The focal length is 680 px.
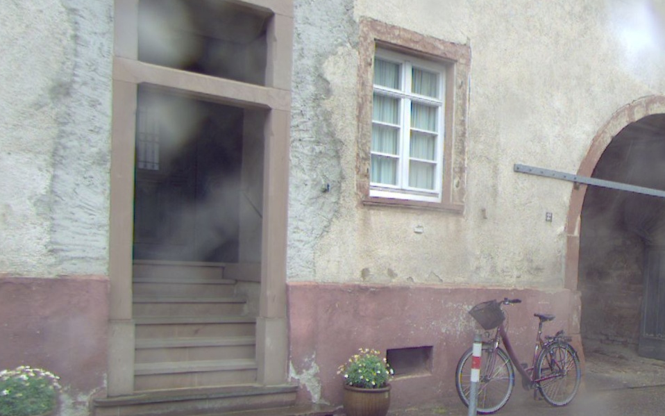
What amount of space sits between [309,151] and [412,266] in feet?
5.08

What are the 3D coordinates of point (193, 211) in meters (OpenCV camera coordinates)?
(-1.49, 0.06, 7.87)

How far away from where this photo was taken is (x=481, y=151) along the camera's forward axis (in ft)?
24.7

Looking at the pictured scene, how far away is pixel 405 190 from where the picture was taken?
23.7 feet

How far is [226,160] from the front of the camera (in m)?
8.07

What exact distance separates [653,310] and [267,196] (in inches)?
310

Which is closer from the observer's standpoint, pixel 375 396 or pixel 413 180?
pixel 375 396

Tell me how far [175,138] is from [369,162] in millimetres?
2207

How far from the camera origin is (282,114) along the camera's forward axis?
6.47 meters

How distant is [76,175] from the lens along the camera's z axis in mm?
5593

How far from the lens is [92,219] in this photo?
563cm

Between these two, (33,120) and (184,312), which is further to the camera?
(184,312)

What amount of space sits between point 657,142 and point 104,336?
386 inches

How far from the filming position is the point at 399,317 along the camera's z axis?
6.78 metres

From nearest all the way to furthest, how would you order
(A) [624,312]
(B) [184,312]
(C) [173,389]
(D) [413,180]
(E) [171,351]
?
(C) [173,389] < (E) [171,351] < (B) [184,312] < (D) [413,180] < (A) [624,312]

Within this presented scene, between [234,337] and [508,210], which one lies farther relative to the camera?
[508,210]

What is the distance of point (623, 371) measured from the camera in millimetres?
9515

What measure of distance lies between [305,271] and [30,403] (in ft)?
8.02

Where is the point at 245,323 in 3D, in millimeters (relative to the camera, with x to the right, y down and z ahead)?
(-846, 1101, 6883)

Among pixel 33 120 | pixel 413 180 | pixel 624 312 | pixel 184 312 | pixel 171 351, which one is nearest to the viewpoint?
pixel 33 120

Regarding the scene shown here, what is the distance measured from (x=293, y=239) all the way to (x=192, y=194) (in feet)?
6.07

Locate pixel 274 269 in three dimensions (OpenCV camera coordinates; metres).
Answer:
(-0.51, 0.54, 6.30)

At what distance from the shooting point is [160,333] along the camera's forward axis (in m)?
6.50
